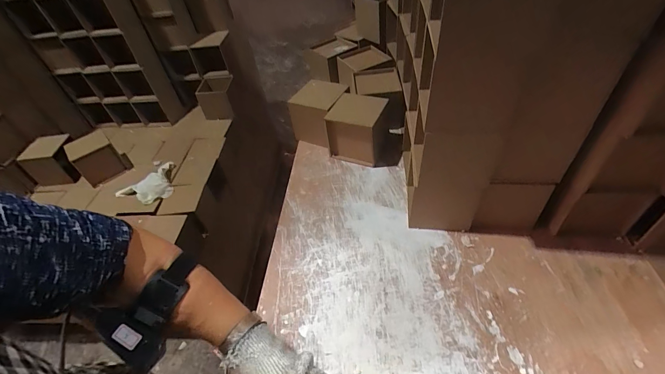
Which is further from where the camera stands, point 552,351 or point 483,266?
point 483,266

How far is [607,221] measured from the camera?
52.2 cm

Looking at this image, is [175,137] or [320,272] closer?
[320,272]

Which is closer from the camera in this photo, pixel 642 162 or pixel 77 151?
pixel 642 162

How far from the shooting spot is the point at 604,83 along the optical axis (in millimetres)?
385

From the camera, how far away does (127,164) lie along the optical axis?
1.108 m

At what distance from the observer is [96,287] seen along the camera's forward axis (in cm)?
29.4

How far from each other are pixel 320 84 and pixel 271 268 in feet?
1.553

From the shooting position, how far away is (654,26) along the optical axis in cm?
33.8

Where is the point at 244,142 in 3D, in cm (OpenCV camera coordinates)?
(-40.4, -20.4, 149.1)

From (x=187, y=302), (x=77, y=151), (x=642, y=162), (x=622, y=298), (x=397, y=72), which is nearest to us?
(x=187, y=302)

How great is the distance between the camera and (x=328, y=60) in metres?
0.934

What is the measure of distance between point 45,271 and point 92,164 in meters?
0.964

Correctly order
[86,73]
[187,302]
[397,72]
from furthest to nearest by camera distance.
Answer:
[86,73]
[397,72]
[187,302]

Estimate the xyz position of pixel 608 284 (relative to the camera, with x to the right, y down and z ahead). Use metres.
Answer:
(0.425, 0.150, 0.502)

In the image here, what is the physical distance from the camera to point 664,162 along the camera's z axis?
1.403 feet

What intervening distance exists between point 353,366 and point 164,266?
0.937ft

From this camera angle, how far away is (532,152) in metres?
0.459

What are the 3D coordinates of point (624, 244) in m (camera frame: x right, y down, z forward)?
(0.485, 0.095, 0.541)

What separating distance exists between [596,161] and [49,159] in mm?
1369

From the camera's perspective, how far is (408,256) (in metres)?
0.568

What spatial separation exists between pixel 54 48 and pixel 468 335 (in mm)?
1474

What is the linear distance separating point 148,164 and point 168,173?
0.135 meters
